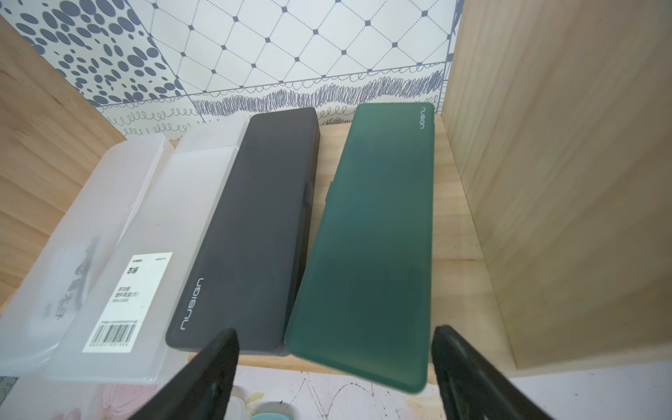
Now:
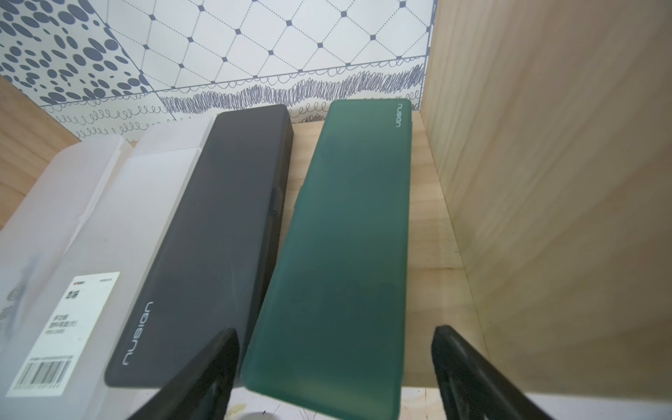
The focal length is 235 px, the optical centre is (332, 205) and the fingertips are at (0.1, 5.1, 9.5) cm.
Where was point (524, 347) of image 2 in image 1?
[541, 324]
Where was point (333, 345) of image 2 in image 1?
[366, 320]
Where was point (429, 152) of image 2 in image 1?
[450, 153]
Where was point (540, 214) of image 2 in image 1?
[557, 203]
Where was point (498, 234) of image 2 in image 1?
[518, 225]
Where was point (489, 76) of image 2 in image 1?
[512, 82]
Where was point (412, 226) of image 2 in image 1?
[435, 220]
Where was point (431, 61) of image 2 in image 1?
[454, 68]
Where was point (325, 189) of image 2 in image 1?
[354, 184]
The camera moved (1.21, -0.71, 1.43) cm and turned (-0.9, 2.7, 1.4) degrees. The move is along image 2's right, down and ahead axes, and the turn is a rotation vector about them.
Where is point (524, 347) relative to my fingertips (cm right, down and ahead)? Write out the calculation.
In image 1: (541, 324)
Lens distortion: small
Without the rotation = (541, 324) rotated by (0.9, -2.7, -1.4) degrees = (523, 310)
Disparity in y = 310 - 347 = -37 px
Pixels from centre = 310 - 205 = 105 px
Depth = (focal length · move down - pixels from centre · move ahead) / disparity = (235 · (-0.71) - 105 · 1.43) / (-37) = (-166.85 - 150.15) / (-37) = -317 / (-37) = 8.6 cm
Right of the camera ≈ 7.0 cm
Down from the camera ≈ 4.9 cm
From the fingertips = (right, down, depth) - fingertips = (7.0, 4.9, 8.6) - (0.1, 5.1, 9.5) = (6.9, -0.2, -0.9) cm
Is that point where the fingertips would close? no
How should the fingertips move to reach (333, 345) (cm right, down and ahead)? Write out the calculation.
In image 1: (366, 320)
Lens distortion: small
Without the rotation = (366, 320) rotated by (0.9, -2.7, -1.4) degrees = (357, 314)
Disparity in y = 314 - 345 = -31 px
Pixels from centre = 314 - 205 = 109 px
Depth = (focal length · move down - pixels from centre · move ahead) / disparity = (235 · (-0.71) - 109 · 1.43) / (-31) = (-166.85 - 155.87) / (-31) = -322.72 / (-31) = 10.4 cm
Right of the camera ≈ 0.1 cm
Down from the camera ≈ 5.8 cm
From the fingertips = (right, down, depth) - fingertips = (0.1, 5.8, 10.4) - (0.1, 5.1, 9.5) = (0.0, 0.7, 0.9) cm
Is that point where the fingertips would close? maybe
